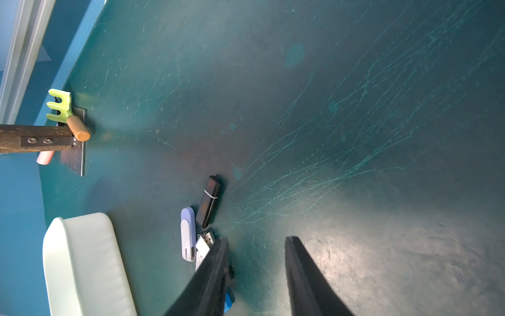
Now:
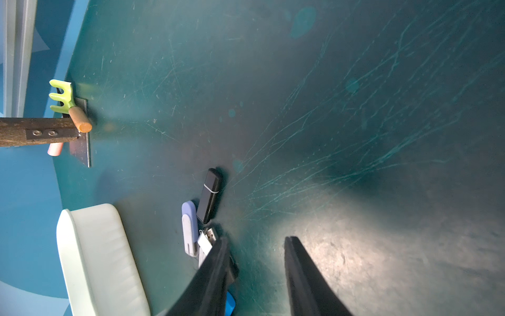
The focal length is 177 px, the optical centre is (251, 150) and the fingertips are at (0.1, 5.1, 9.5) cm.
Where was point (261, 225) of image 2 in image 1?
[256, 227]
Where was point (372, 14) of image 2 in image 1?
[347, 54]
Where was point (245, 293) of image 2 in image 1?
[240, 294]
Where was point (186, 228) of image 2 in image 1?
[185, 233]
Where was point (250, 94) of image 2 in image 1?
[249, 111]
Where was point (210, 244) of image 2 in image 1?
[208, 247]
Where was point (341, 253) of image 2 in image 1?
[326, 249]
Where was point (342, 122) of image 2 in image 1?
[326, 136]
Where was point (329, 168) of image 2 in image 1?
[316, 174]
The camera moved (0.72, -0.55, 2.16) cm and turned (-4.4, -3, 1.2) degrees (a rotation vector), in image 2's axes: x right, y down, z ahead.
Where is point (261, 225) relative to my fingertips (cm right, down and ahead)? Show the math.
Match in image 1: (256, 227)
Lens distortion: small
Corrected for the turn = (256, 227) rotated by (4.4, 3, -1.2) degrees = (266, 211)
Parallax in y = 211 - 225 = -14 px
Pixels from centre = 211 - 150 = 61 px
Depth = (focal length · move down - pixels from centre · move ahead) / parallax = (177 · (-0.55) - 61 · 2.16) / (-14) = (-97.35 - 131.76) / (-14) = -229.11 / (-14) = 16.4 cm
Right of the camera ≈ 0.9 cm
Down from the camera ≈ 6.4 cm
Offset = (right, down, depth) - fingertips = (0.9, 6.4, 16.4) - (0.1, 5.1, 9.5) = (0.8, 1.3, 6.9) cm
Would closing now pinch that exact spot? no
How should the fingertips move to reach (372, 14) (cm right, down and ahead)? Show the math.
Match in image 1: (347, 54)
Lens distortion: small
Corrected for the turn = (347, 54) rotated by (4.4, 3, -1.2) degrees = (362, 30)
Parallax in y = 30 - 14 = 16 px
Pixels from centre = 30 - 150 = -120 px
Depth = (focal length · move down - pixels from centre · move ahead) / parallax = (177 · (-0.55) - (-120) · 2.16) / 16 = (-97.35 - (-259.2)) / 16 = 161.85 / 16 = 10.1 cm
Right of the camera ≈ 6.9 cm
Down from the camera ≈ -7.2 cm
Offset = (right, down, depth) - fingertips = (6.9, -7.2, 10.1) - (0.1, 5.1, 9.5) = (6.8, -12.3, 0.6) cm
Would closing now pinch that exact spot? no
